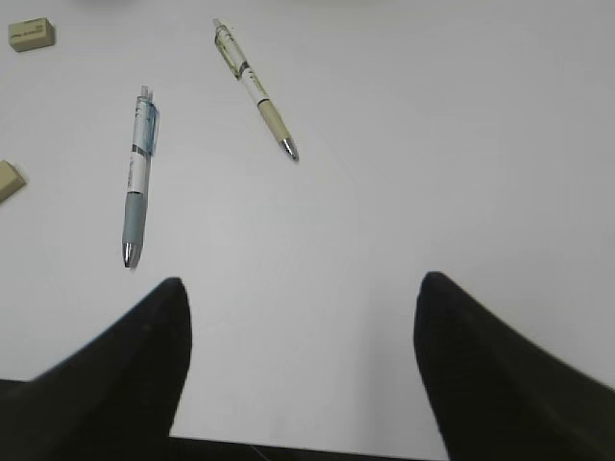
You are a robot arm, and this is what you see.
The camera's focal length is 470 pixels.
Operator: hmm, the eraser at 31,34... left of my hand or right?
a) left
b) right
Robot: a) left
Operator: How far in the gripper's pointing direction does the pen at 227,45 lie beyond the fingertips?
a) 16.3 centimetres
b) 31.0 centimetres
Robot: b) 31.0 centimetres
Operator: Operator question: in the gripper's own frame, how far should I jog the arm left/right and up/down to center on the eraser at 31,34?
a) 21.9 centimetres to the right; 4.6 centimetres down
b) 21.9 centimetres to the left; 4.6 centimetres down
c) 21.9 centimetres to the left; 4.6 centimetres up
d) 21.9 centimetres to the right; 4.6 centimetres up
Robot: c) 21.9 centimetres to the left; 4.6 centimetres up
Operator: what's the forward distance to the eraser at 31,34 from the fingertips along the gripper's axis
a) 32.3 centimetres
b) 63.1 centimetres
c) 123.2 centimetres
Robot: a) 32.3 centimetres
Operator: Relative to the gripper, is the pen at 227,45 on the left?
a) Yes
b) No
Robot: a) Yes
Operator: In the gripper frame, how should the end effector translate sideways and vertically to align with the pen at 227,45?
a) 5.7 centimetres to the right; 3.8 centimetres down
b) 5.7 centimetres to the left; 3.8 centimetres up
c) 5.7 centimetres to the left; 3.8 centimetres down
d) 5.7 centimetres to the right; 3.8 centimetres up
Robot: b) 5.7 centimetres to the left; 3.8 centimetres up
